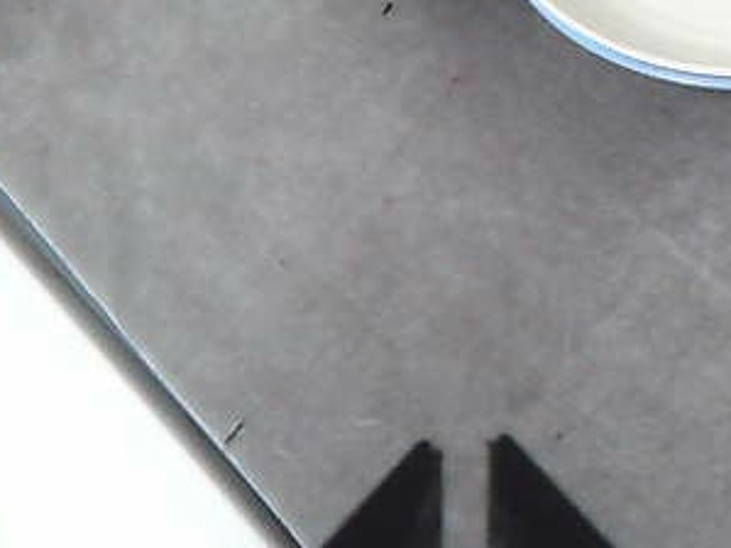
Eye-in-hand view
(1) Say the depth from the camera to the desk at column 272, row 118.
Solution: It's roughly 402 millimetres from the lens.
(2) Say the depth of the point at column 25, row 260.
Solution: It's roughly 434 millimetres from the lens.
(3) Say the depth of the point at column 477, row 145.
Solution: It's roughly 361 millimetres from the lens.
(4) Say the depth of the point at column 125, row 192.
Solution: It's roughly 424 millimetres from the lens.
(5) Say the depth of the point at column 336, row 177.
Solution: It's roughly 383 millimetres from the lens.
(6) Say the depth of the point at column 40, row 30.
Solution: It's roughly 470 millimetres from the lens.
